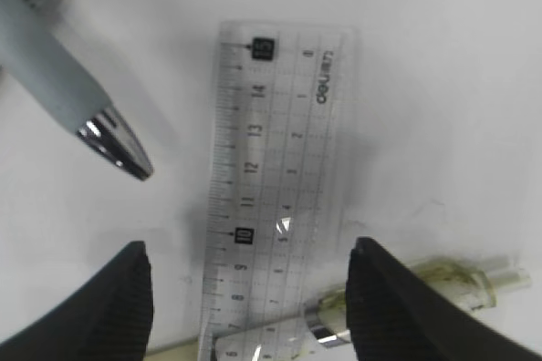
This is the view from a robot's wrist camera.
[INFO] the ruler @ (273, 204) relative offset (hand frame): 1 cm to the right, 1 cm up, 1 cm forward
